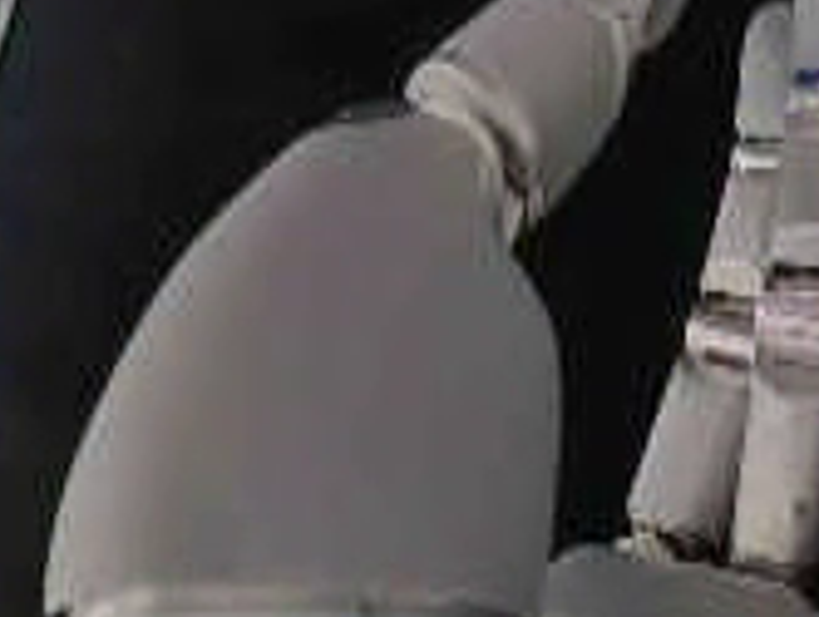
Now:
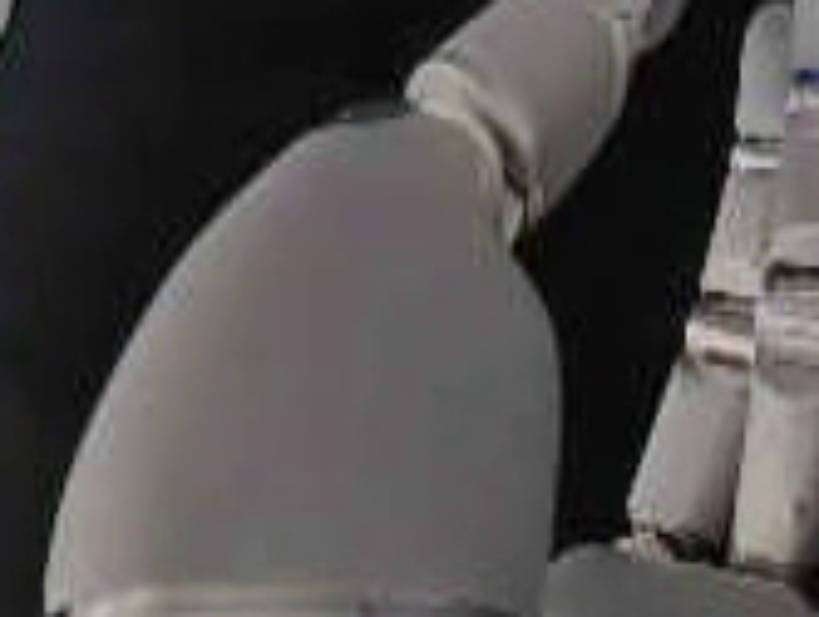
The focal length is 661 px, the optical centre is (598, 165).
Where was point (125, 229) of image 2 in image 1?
[127, 230]
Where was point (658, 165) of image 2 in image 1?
[660, 166]
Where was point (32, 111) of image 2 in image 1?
[33, 111]
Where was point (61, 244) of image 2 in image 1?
[63, 245]
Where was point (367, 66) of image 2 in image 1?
[367, 66]
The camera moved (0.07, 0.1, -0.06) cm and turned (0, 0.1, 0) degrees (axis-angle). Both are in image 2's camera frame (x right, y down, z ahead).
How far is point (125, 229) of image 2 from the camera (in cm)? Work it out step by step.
Same point in image 1: (127, 230)
Lens distortion: too large to triangulate
Depth by eye ≈ 93.7 cm
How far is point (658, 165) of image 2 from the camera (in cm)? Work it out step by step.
Same point in image 1: (660, 166)
Lens distortion: small
Without the rotation = (660, 166) rotated by (0, -0.1, 0) degrees = (659, 166)
Parallax in x = 659 − 658 = 1 px, too small to triangulate
Depth by eye ≈ 70.5 cm
